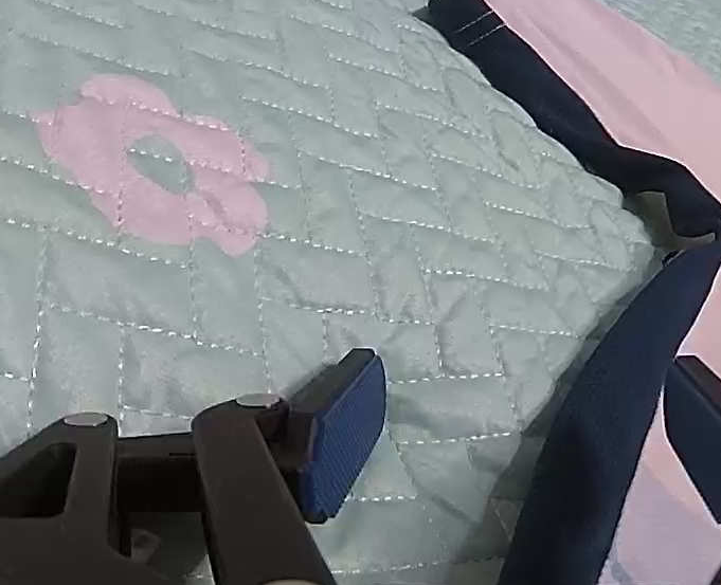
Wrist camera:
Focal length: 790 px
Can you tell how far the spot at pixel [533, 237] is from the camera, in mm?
215
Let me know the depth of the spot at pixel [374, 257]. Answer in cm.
17.4
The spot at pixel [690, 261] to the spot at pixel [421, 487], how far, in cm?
12.8
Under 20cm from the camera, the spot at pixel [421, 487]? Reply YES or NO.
YES
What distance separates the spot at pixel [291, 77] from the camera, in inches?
8.0
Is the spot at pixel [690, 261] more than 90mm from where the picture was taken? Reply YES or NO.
YES
